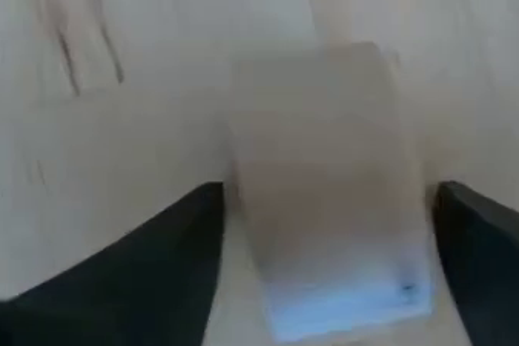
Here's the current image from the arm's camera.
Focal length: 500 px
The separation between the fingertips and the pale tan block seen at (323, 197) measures 1.4 cm.
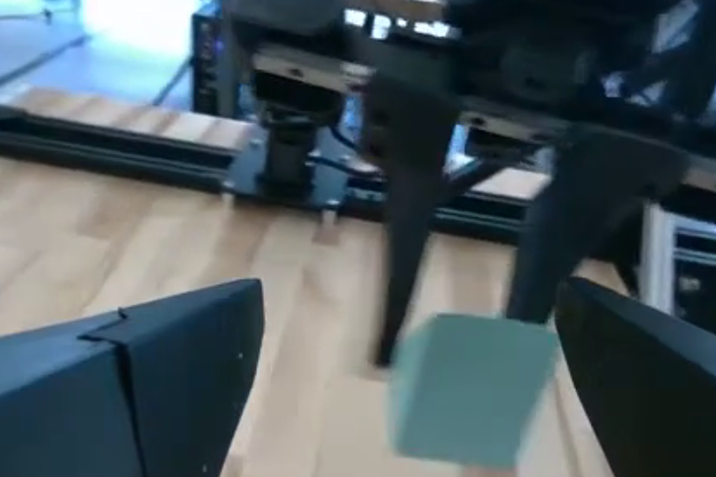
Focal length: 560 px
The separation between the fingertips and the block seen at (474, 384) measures 3.4 cm.
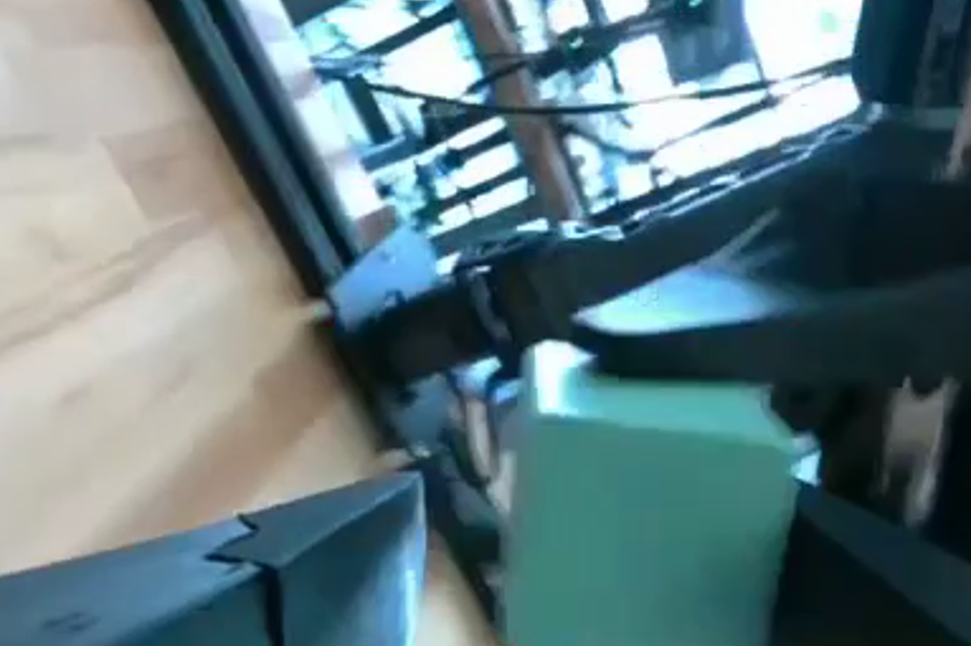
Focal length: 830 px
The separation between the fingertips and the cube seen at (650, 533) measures 1.7 cm.
